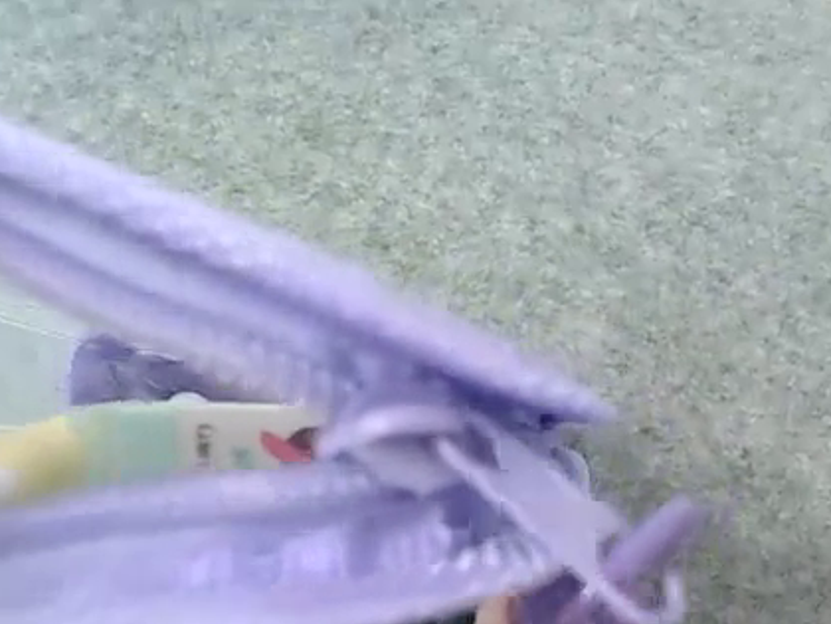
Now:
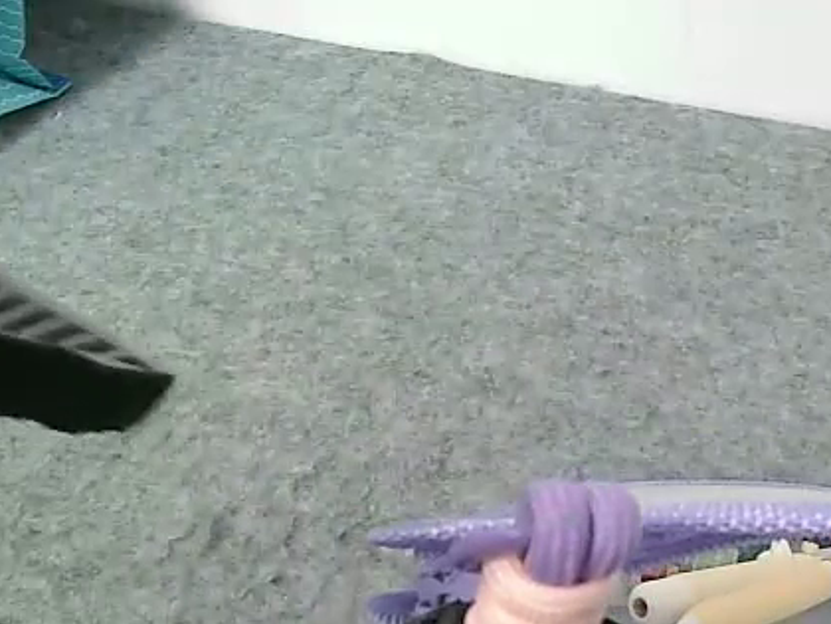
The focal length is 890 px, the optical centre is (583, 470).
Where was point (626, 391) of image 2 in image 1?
out of view
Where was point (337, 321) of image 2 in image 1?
[550, 318]
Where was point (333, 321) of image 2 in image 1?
[545, 317]
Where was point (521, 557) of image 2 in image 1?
moved
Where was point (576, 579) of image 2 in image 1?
moved
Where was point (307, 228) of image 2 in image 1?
[535, 168]
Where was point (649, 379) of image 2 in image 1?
out of view
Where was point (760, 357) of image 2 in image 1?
out of view
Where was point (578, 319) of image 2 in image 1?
out of view
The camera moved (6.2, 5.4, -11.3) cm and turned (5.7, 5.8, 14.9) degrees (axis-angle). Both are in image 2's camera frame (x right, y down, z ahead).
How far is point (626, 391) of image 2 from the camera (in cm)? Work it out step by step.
Match in image 1: out of view, so can't triangulate
Depth ~ 36.7 cm
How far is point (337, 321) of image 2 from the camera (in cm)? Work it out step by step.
Match in image 1: (550, 318)
Lens distortion: small
Corrected for the turn = (550, 318) rotated by (-5.7, -5.8, -14.9) degrees = (434, 431)
Disparity in y = 431 - 321 = 110 px
Pixels from centre = 431 - 470 = -39 px
Depth = (focal length * move down - pixels from centre * move ahead) / disparity = (890 * 5.4 - (-39) * (-11.3)) / 110 = (4806 - 440.7) / 110 = 4365.3 / 110 = 39.7 cm
